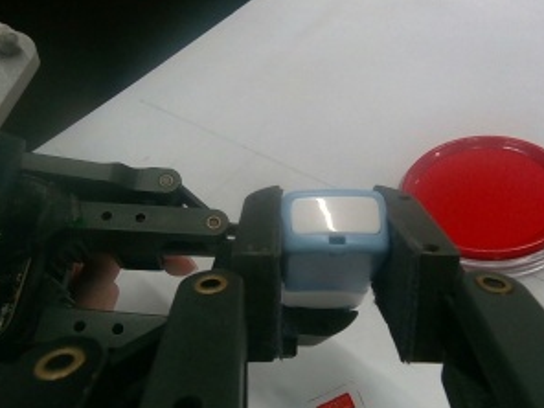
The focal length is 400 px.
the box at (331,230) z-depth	8.4 centimetres.
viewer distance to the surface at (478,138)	20.2 centimetres.
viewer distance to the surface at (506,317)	5.9 centimetres.
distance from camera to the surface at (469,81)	26.1 centimetres.
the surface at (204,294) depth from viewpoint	6.7 centimetres.
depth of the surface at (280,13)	45.0 centimetres.
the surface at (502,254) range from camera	16.1 centimetres.
